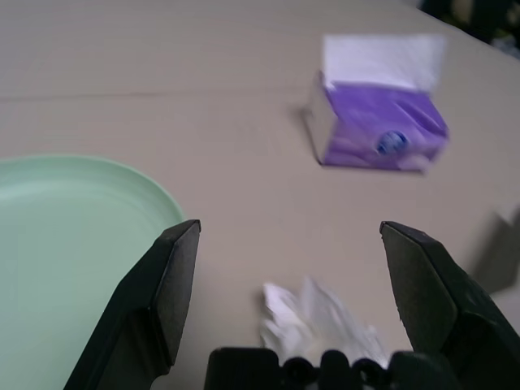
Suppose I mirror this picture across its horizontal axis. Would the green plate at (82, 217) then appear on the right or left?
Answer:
left
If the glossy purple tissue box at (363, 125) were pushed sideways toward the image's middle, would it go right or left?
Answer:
left
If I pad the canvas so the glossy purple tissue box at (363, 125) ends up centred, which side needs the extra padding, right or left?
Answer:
right
